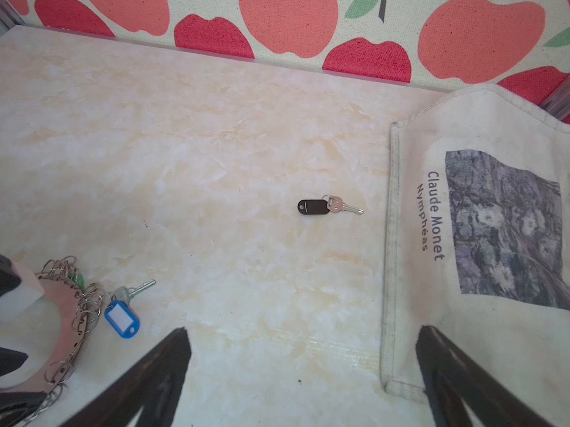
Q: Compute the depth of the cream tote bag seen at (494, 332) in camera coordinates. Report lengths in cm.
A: 19.7
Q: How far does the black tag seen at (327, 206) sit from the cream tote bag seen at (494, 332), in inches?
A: 8.6
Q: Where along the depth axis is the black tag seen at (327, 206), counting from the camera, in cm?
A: 34.5
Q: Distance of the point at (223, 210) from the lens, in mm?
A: 356
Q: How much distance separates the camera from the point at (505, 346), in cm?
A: 19.2
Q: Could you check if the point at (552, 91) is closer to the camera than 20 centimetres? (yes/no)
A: No
